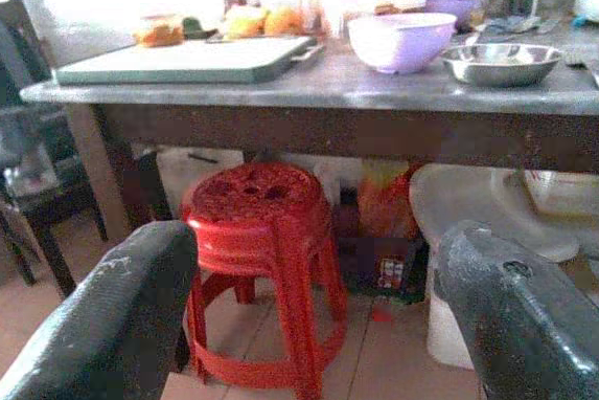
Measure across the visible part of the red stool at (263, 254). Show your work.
Actual span ≈ 48.2 cm
Edge pixels: (259, 163), (271, 389)
Span in pixels = √((271 - 259)² + (389 - 163)²) = 226 px
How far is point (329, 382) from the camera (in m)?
1.004
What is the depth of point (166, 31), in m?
0.794
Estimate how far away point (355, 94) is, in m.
0.498
